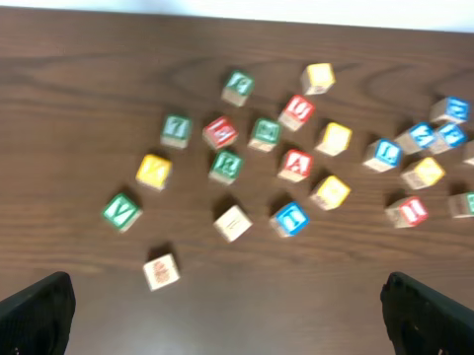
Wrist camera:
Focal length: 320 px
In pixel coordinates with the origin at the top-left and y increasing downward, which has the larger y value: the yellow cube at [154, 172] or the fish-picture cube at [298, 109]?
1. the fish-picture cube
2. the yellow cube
2. the yellow cube
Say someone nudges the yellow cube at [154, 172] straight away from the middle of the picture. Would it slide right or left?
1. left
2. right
1. left
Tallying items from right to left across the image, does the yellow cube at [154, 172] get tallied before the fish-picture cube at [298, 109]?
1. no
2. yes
1. no
